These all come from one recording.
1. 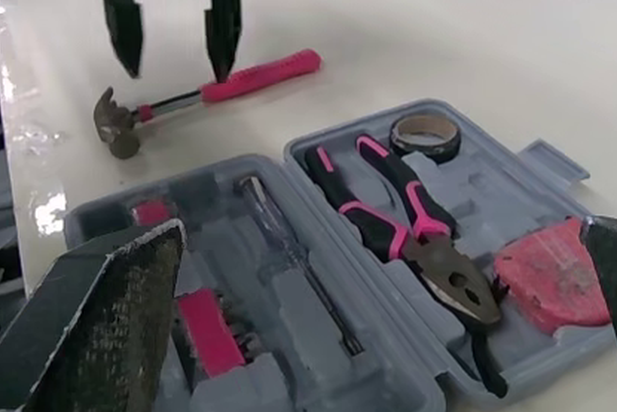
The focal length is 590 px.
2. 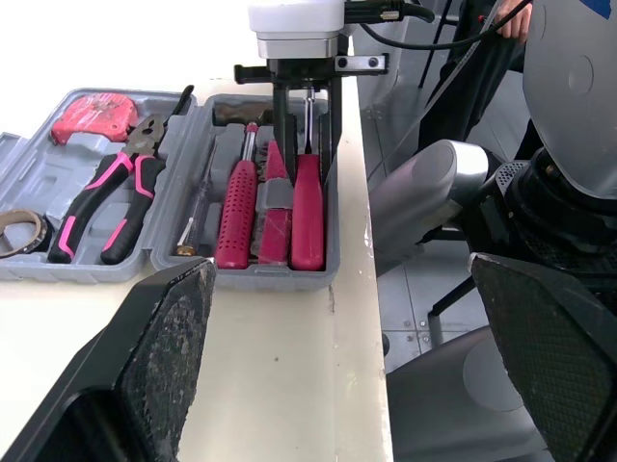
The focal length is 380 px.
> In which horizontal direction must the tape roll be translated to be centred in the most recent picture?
Right.
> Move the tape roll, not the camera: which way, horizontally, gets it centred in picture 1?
Left.
